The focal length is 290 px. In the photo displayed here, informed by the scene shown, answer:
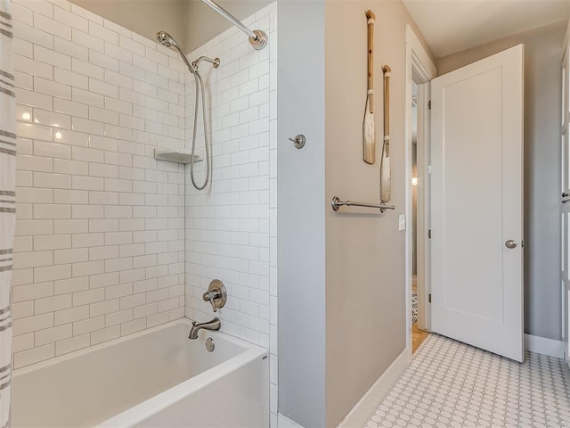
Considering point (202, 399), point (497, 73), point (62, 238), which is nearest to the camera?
point (202, 399)

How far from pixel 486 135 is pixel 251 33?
202 cm

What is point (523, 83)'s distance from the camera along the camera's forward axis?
88.1 inches

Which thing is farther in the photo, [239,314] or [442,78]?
[442,78]

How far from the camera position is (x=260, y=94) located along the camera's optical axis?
1588 millimetres

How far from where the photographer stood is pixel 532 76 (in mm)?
2414

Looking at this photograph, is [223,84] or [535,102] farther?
[535,102]

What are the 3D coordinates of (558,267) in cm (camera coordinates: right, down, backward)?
(216, 43, -232)

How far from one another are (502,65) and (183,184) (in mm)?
2591

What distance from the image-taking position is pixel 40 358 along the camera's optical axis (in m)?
1.41

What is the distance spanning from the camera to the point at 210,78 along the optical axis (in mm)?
1877

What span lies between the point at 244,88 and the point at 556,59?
2522 mm

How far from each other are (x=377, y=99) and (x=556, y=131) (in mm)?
1697

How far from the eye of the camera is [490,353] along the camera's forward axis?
93.5 inches

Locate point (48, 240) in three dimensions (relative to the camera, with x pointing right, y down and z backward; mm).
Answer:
(-1154, 128, -1435)

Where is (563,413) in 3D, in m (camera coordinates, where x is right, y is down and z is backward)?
(1.55, 1.11, -1.64)

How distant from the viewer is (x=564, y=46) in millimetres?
2219

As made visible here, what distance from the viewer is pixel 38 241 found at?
4.60ft

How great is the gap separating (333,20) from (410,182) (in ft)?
4.15

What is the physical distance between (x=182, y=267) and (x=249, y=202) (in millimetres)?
774

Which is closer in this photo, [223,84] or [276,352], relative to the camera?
[276,352]

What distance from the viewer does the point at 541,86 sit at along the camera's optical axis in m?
2.38

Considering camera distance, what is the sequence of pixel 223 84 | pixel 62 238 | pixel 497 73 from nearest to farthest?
1. pixel 62 238
2. pixel 223 84
3. pixel 497 73
